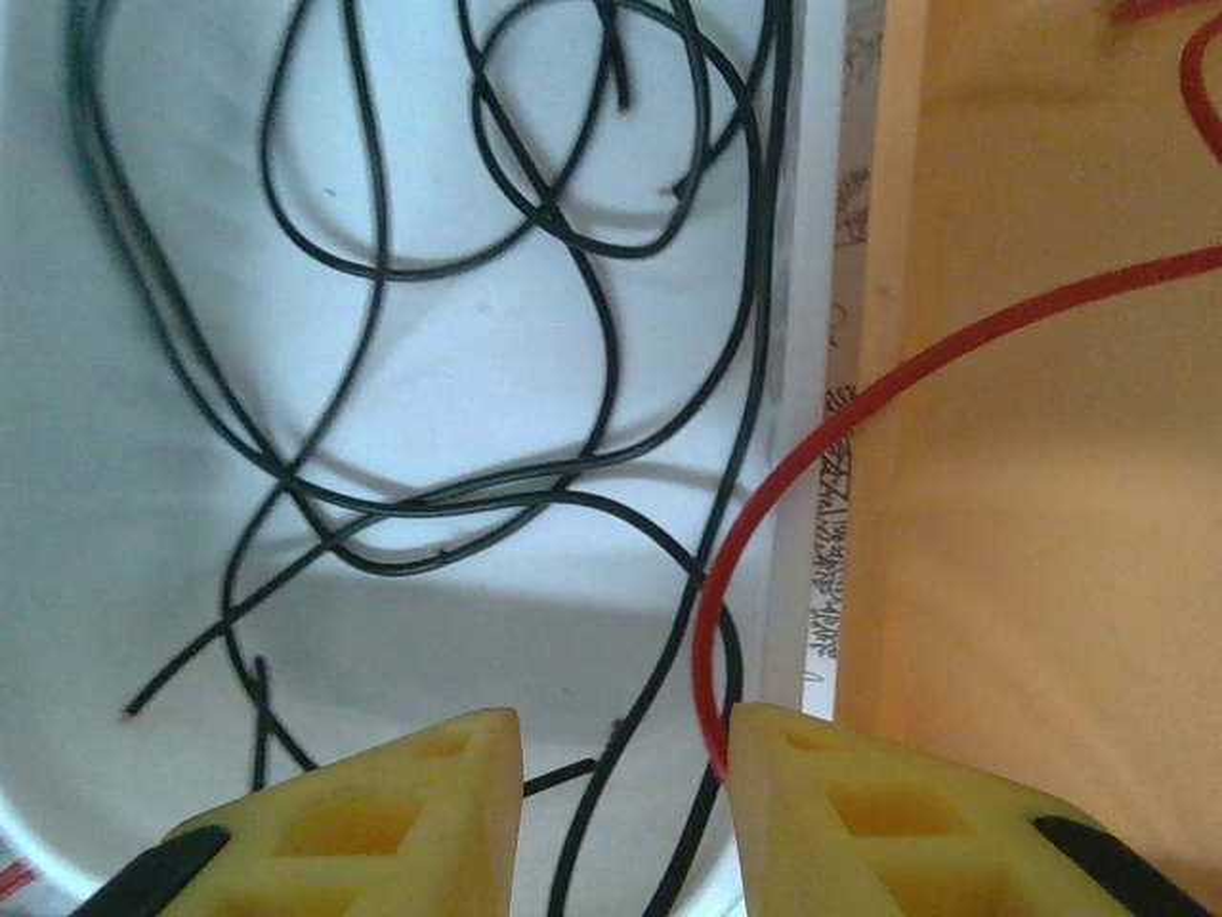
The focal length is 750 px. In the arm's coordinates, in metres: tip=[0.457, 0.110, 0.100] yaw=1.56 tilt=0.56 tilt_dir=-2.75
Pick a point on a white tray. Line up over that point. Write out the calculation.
White tray: at (125, 505)
Spot straight below the gripper: (704, 640)
Offset right in the image: about -0.139 m
Offset up in the image: about 0.031 m
Image right, in the arm's axes = (cos(yaw), sin(yaw)) = (cos(1.56), sin(1.56)) = (0.011, 1.000)
Image up, in the arm's axes = (-sin(yaw), cos(yaw)) = (-1.000, 0.011)
Move = offset right * image right + offset up * image up = -0.139 * (0.011, 1.000) + 0.031 * (-1.000, 0.011) = (-0.033, -0.139) m
New position = tip + move = (0.457, 0.110) + (-0.033, -0.139) = (0.424, -0.029) m
Length of the move = sqrt((-0.033)^2 + (-0.139)^2) = 0.143 m
Lined up before moving (within 0.02 m)? 0.143 >= 0.02, so no
